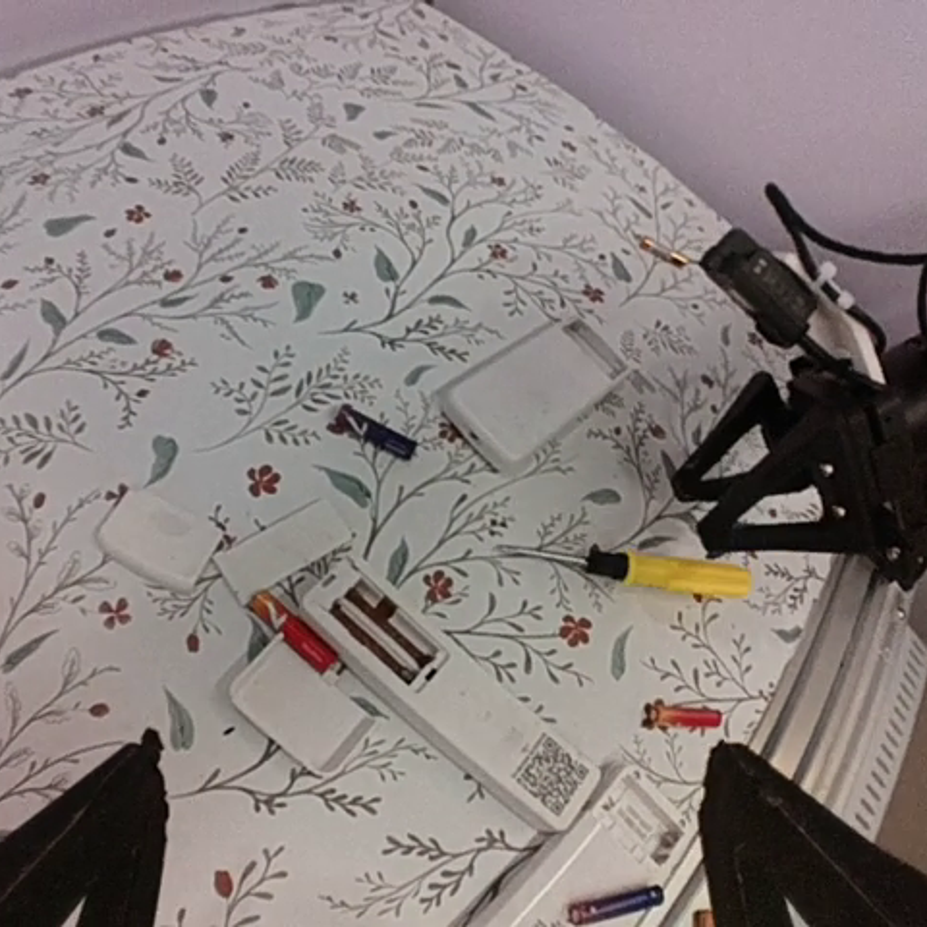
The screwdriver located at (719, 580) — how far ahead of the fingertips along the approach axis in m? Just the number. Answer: 0.213
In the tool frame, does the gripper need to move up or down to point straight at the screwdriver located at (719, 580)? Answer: down
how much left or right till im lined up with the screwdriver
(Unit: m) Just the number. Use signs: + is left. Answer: -0.157
